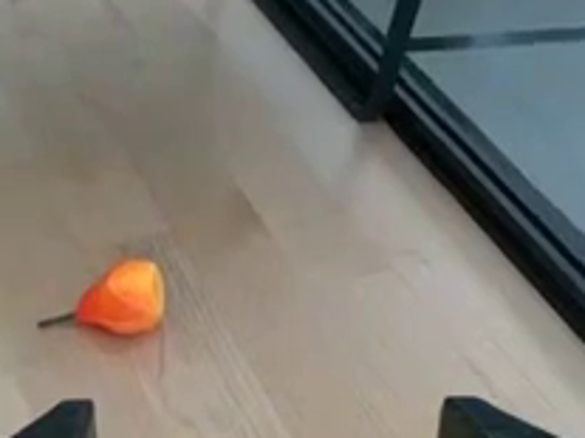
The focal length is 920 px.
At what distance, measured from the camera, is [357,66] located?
558mm

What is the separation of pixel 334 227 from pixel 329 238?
0.42 inches

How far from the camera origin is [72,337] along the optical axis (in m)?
0.365

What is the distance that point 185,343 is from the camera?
0.377 meters

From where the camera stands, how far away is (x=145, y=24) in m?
0.577

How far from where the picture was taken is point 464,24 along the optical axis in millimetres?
2774

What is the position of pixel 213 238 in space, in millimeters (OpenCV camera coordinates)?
(-39, 10, 433)

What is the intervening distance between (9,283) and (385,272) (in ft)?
0.581

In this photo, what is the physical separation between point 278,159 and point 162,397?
0.591 ft

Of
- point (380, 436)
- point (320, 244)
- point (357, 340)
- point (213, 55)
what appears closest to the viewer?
point (380, 436)

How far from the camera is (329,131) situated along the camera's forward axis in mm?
528

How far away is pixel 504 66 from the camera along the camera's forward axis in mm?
2607

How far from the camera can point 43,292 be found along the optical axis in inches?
14.92

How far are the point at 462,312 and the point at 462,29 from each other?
240.8 cm

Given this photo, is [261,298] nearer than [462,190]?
Yes

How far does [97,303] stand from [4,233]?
0.071m

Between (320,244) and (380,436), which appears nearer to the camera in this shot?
(380,436)

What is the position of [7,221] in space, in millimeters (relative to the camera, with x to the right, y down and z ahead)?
(-132, 1, 407)

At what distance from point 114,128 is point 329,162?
118mm

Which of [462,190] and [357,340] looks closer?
[357,340]

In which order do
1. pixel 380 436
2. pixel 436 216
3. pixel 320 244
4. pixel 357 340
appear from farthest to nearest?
pixel 436 216 > pixel 320 244 > pixel 357 340 > pixel 380 436

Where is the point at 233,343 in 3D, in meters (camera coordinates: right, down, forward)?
(-0.026, 0.053, 0.384)

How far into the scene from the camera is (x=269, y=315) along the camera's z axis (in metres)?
0.403
